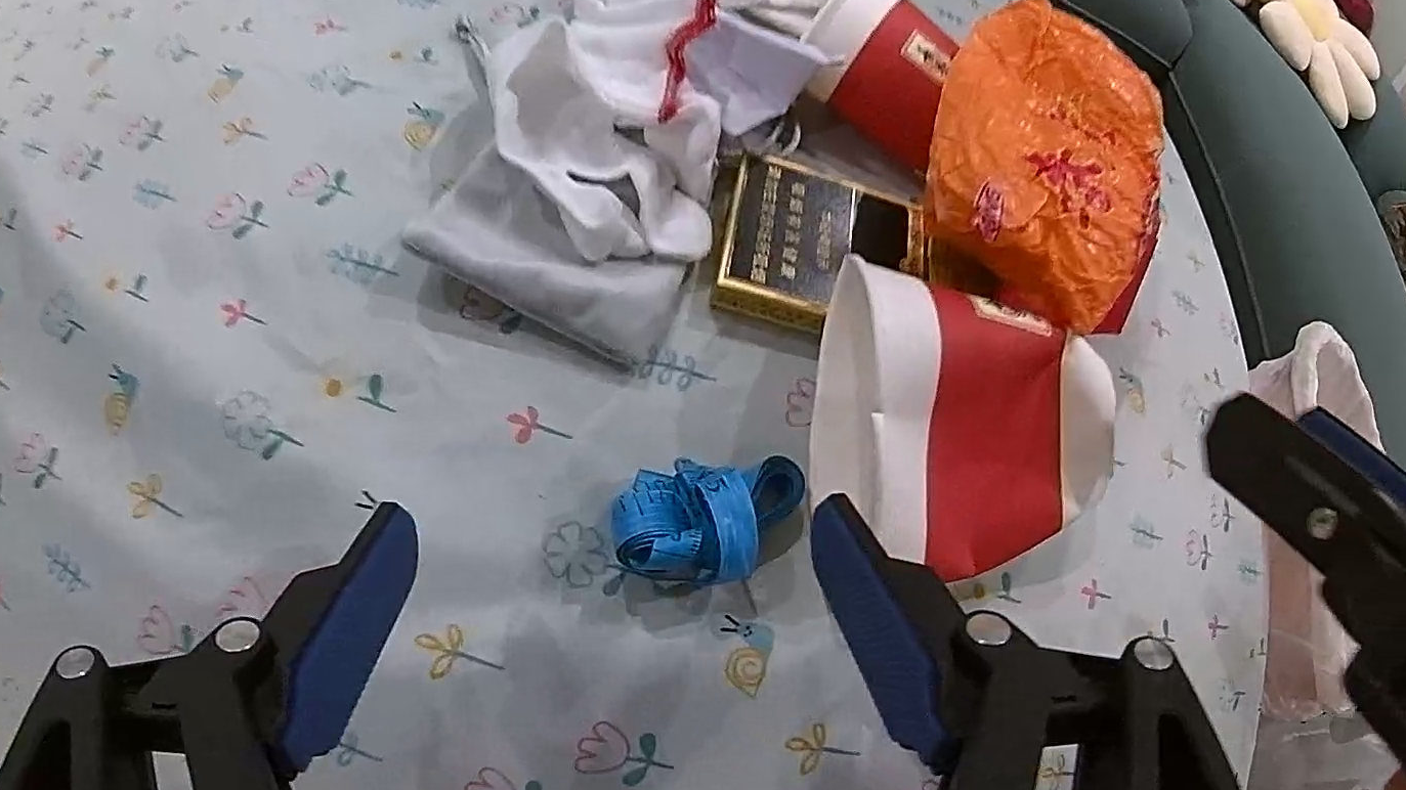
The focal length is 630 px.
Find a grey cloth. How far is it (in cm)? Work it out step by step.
Position in the image: (548, 272)
Edges: (442, 193), (669, 329)
Span in the image = sqrt((669 - 442)^2 + (329 - 193)^2) = 265 px
True span ≈ 7.9 cm
Depth = focal length * true span / span in the image = 630 * 7.9 / 265 = 18.8 cm
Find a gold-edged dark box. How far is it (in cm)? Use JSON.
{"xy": [798, 244], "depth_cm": 18.4}
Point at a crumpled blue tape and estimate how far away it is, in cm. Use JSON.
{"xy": [694, 520], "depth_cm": 13.4}
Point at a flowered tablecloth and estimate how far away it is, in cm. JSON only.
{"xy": [96, 283], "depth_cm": 16.4}
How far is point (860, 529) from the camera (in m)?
0.098
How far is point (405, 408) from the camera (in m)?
0.162
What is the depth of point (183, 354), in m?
0.159
